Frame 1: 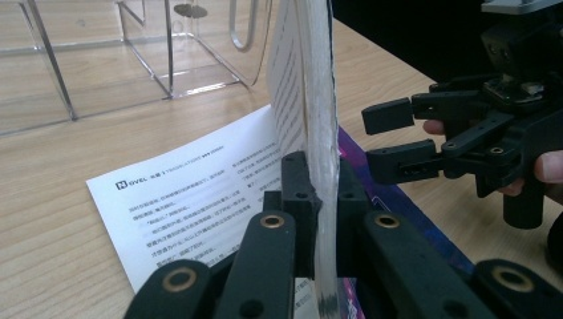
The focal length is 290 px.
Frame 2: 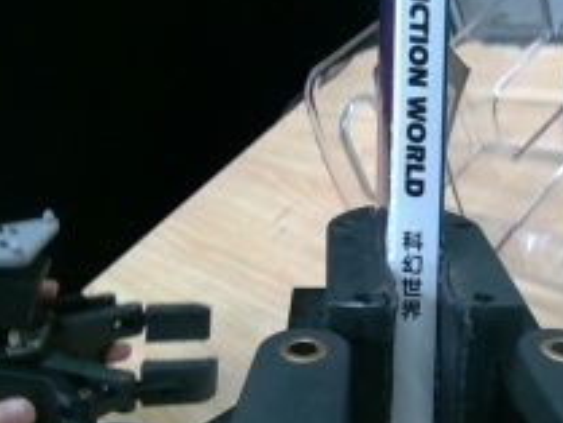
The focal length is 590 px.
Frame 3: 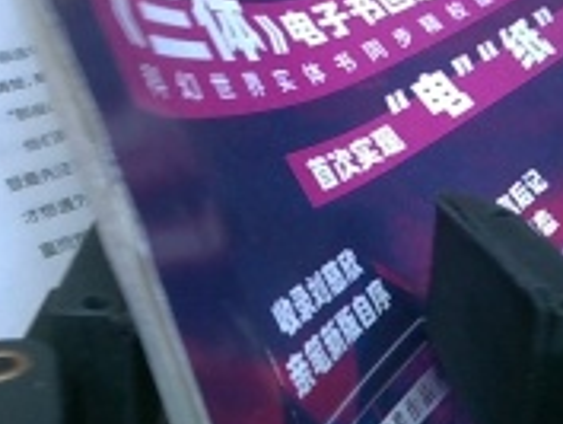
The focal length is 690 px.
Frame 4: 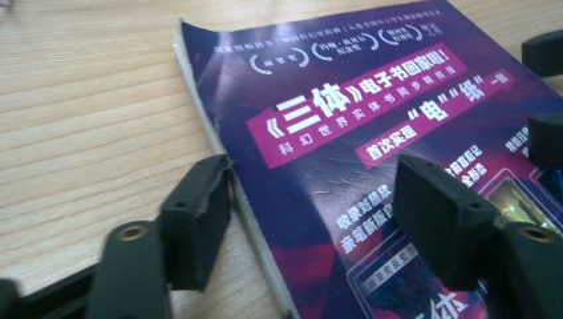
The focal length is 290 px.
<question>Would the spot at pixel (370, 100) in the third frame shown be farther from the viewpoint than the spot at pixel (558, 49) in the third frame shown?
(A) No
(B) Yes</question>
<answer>A</answer>
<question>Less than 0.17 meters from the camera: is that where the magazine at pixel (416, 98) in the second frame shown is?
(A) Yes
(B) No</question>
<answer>A</answer>
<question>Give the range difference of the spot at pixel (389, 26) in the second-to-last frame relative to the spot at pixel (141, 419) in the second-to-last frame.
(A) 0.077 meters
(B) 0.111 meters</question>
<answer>A</answer>
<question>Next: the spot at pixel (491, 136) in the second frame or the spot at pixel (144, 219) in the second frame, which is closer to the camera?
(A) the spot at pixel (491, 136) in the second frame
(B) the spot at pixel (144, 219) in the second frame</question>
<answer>A</answer>
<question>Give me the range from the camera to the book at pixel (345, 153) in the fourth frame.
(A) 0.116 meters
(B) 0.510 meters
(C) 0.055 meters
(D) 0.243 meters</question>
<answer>A</answer>
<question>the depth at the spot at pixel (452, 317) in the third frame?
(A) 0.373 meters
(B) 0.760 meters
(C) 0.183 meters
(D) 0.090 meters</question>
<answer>D</answer>
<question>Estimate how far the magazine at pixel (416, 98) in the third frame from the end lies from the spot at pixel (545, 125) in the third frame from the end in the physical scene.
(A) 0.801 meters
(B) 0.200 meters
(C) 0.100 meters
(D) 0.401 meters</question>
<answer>D</answer>
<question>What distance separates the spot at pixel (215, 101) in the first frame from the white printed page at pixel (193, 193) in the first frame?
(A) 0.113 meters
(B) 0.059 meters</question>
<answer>A</answer>
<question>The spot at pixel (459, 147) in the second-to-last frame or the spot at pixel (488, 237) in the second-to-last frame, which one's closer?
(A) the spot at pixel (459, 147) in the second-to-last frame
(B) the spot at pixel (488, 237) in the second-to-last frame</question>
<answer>B</answer>
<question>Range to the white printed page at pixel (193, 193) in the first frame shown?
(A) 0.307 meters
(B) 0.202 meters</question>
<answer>B</answer>
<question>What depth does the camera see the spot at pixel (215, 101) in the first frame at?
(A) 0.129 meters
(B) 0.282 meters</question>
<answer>B</answer>
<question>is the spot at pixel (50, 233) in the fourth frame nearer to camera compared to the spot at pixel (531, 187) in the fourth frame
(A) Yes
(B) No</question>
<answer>A</answer>
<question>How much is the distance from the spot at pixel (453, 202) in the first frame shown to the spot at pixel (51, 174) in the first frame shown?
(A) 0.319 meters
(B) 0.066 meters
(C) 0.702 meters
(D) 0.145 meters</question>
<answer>A</answer>
